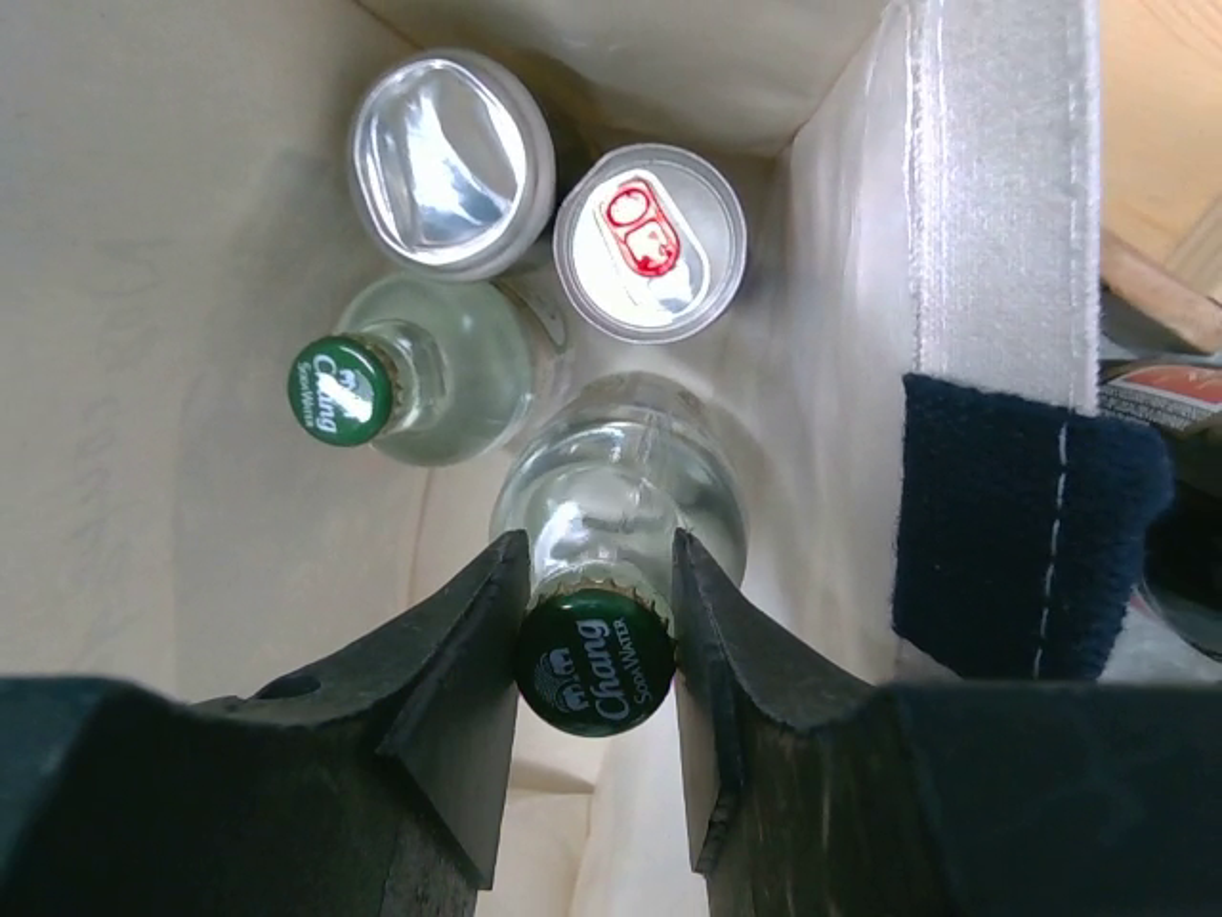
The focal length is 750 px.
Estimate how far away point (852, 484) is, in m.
0.134
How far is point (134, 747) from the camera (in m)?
0.033
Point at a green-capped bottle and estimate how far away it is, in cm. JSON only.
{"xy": [625, 469], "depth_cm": 16.8}
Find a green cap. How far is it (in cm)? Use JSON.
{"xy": [340, 390], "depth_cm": 17.9}
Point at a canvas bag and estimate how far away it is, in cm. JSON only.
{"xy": [193, 549], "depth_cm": 21.3}
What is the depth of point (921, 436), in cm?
9.9
